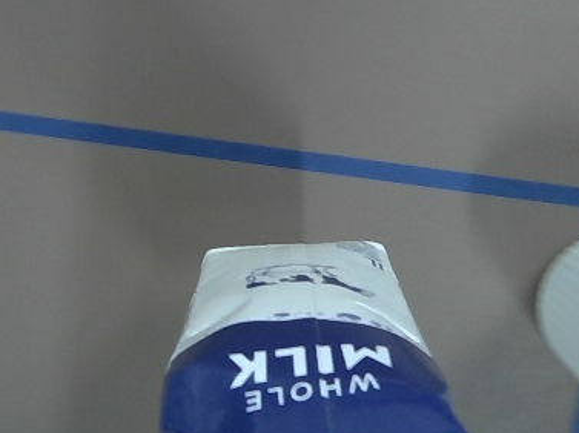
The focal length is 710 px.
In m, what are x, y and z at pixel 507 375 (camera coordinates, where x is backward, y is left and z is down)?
(-0.392, -0.116, 0.084)

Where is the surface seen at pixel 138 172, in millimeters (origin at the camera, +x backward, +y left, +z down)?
(-366, 78, -23)

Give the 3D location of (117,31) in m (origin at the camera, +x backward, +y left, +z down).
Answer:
(-0.353, 0.087, -0.093)

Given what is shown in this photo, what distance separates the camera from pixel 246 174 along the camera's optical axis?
36.8 centimetres

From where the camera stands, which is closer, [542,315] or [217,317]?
[217,317]

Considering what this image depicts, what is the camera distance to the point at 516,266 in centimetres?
38.0

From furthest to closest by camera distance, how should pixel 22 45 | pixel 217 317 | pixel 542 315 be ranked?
1. pixel 542 315
2. pixel 22 45
3. pixel 217 317

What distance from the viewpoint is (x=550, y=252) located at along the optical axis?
14.94 inches

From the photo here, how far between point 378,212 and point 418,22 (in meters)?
0.10

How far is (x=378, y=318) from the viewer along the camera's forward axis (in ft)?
0.65

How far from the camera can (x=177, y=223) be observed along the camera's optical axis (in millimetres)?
371

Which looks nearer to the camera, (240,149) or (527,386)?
(240,149)

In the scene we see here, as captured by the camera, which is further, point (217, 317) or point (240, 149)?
point (240, 149)

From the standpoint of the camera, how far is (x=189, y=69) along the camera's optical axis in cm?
35.7

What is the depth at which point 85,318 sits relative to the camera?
14.95 inches

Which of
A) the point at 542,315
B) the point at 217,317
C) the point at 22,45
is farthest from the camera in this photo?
the point at 542,315

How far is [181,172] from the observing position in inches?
14.43

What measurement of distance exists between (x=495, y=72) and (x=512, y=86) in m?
0.01

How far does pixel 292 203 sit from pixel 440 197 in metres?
0.08

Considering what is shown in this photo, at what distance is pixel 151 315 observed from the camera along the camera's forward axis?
1.247 ft

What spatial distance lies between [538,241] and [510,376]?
0.07 metres

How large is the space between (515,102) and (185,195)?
0.577 ft

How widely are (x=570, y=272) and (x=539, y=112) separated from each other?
81 millimetres
